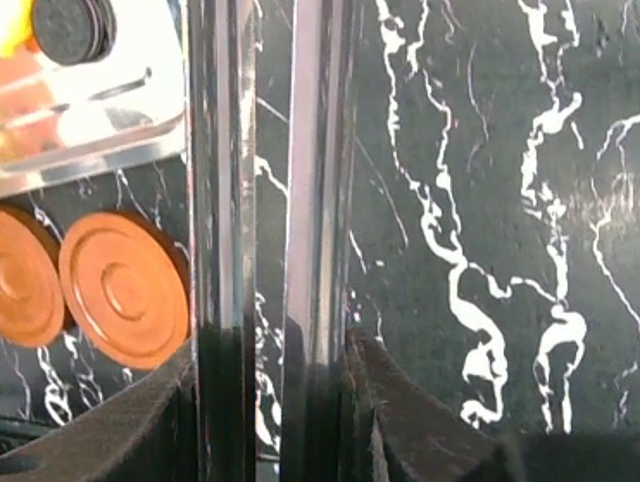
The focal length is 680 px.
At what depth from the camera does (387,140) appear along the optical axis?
0.33m

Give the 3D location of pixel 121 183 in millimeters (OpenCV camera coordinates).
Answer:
(-123, -35, 423)

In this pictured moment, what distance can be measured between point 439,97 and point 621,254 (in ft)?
0.35

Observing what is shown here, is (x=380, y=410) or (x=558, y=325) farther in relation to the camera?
(x=558, y=325)

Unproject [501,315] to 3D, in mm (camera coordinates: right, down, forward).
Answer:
(89, 37, 334)

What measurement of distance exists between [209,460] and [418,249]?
0.809 feet

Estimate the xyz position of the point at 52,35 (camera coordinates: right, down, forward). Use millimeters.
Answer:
(-153, -117, 389)

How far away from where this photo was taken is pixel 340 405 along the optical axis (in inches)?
4.22

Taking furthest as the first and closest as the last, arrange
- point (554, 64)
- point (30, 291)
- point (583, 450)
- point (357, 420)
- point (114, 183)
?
1. point (30, 291)
2. point (114, 183)
3. point (554, 64)
4. point (357, 420)
5. point (583, 450)

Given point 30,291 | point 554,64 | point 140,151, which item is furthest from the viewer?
point 30,291

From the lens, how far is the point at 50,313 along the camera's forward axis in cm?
48.0

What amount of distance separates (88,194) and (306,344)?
1.209ft

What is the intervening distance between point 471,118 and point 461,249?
0.209 ft

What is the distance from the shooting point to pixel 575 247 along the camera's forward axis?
1.007 ft

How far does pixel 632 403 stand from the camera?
0.32m

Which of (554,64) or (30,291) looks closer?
(554,64)

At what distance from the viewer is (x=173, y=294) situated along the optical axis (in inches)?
16.44

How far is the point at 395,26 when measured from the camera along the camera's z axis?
1.027ft

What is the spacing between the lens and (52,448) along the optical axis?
0.255ft

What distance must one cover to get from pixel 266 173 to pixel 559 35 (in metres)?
0.16

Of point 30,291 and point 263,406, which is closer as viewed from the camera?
point 263,406

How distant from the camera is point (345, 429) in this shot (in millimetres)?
98

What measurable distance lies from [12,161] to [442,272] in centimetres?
30.3
